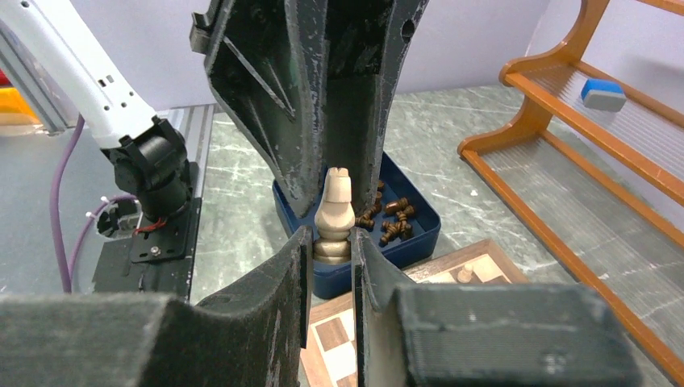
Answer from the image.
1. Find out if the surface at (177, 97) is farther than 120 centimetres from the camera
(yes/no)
no
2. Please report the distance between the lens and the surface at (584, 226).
Its depth is about 52.2 centimetres.
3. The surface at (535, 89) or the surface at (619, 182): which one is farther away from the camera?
Farther: the surface at (619, 182)
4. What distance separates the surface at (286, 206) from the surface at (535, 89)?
I get 40.2 centimetres.
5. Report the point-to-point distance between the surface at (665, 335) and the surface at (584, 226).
16.5 centimetres or so.
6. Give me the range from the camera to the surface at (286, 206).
Around 53.8 centimetres.
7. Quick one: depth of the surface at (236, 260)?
48.0 centimetres or so.
